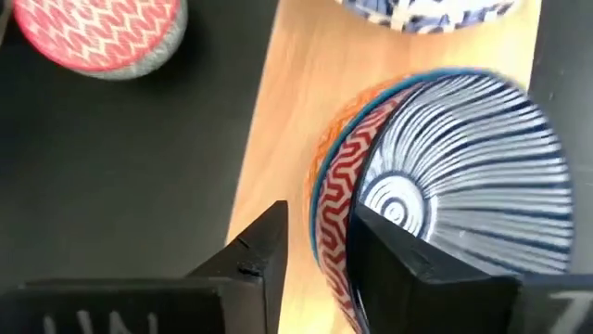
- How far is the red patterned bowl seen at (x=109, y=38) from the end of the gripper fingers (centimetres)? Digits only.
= 20.7
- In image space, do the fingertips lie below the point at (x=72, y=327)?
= no
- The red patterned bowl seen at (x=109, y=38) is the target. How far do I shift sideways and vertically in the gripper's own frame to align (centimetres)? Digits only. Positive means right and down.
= [-14.3, -6.6]
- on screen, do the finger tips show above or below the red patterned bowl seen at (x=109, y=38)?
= below
